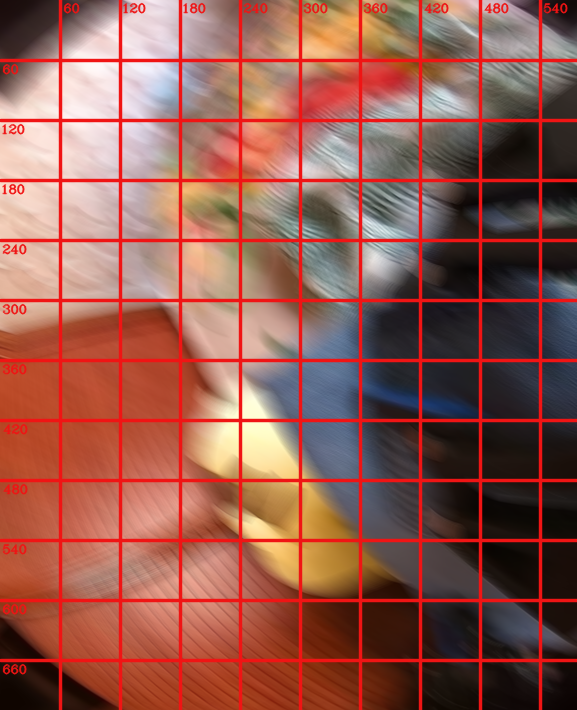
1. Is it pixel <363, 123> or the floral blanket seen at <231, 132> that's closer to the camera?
Closer: pixel <363, 123>
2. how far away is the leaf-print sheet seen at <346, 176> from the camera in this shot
I'd say 29.8 cm.
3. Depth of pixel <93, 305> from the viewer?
Its depth is about 143.6 cm.
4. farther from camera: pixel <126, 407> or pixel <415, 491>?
Pixel <126, 407>.
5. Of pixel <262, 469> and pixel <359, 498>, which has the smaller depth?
Pixel <359, 498> is closer to the camera.
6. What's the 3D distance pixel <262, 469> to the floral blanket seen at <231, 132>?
It comes to 81.0 cm.
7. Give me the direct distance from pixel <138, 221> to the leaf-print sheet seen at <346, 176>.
155.1 cm
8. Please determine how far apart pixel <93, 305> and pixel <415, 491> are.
About 200.5 cm apart.
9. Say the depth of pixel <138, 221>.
About 129.4 cm.
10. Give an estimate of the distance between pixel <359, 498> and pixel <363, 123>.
I'd say 45.7 cm.
